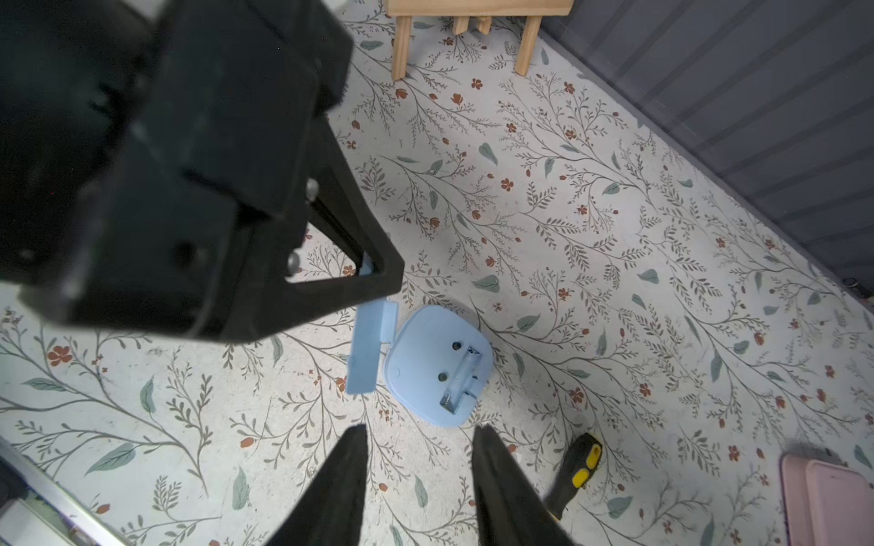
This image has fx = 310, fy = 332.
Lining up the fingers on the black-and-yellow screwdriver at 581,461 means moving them sixteen centimetres to the right and twenty-one centimetres down.
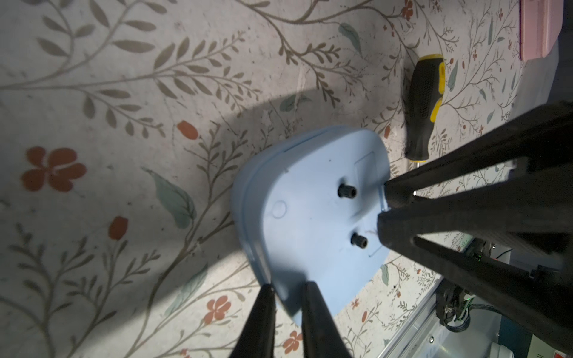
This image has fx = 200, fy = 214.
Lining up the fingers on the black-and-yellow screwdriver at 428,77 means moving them eleven centimetres to the right and eight centimetres up.
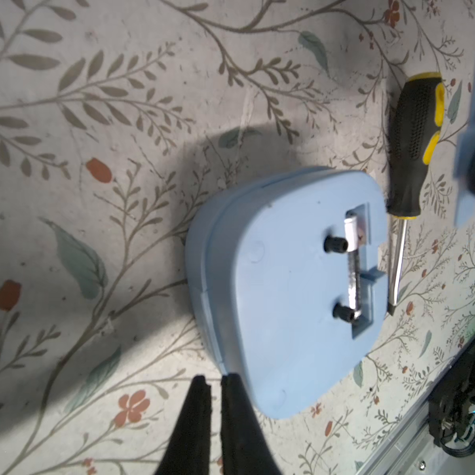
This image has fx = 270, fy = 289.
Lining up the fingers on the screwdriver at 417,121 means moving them twelve centimetres to the right and seven centimetres up.
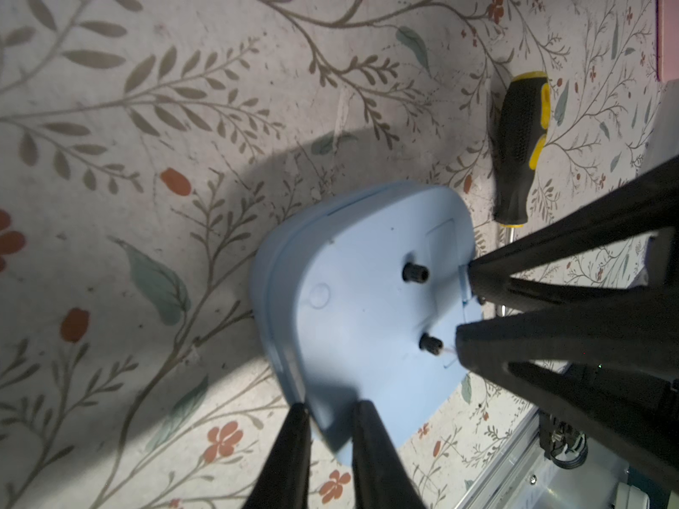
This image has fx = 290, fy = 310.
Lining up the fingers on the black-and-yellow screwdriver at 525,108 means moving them eleven centimetres to the right and eight centimetres up.
